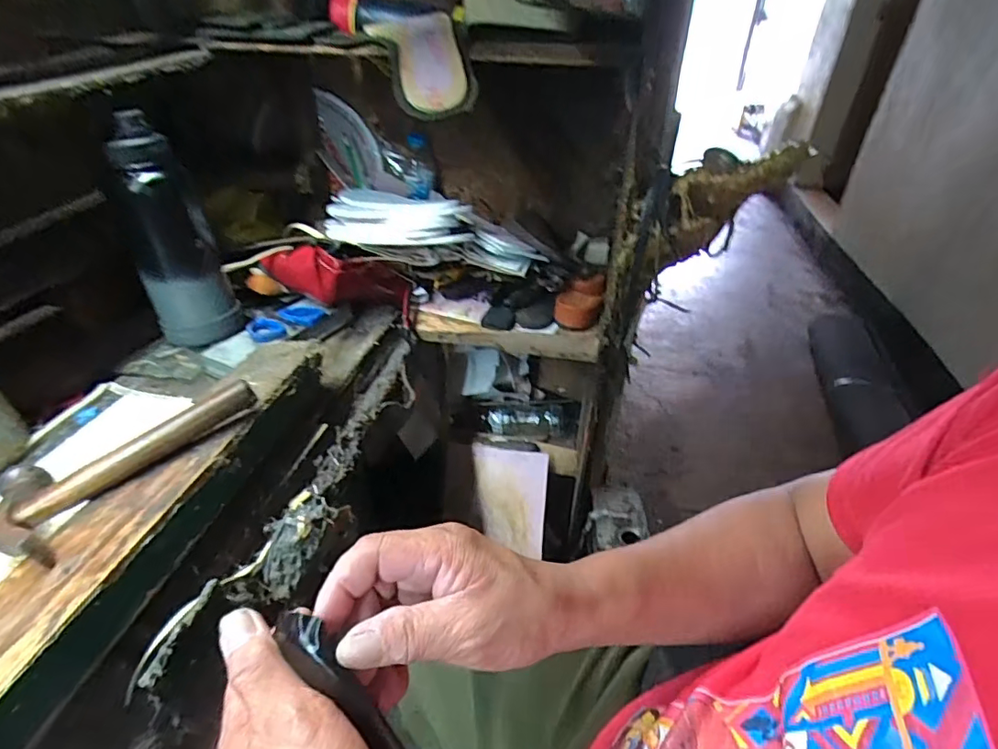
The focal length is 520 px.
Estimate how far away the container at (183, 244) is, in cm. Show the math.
Edge pixels: (118, 110), (208, 346)
True span ≈ 29.1 cm
Apparent span = √((208 − 118)² + (346 − 110)²) = 253 px
Depth = focal length × true span / apparent span = 520 × 29.1 / 253 = 59.8 cm
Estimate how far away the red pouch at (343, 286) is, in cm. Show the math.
Edge pixels: (260, 261), (408, 300)
True span ≈ 20.7 cm
Apparent span = √((408 − 260)² + (300 − 261)²) = 153 px
Depth = focal length × true span / apparent span = 520 × 20.7 / 153 = 70.4 cm
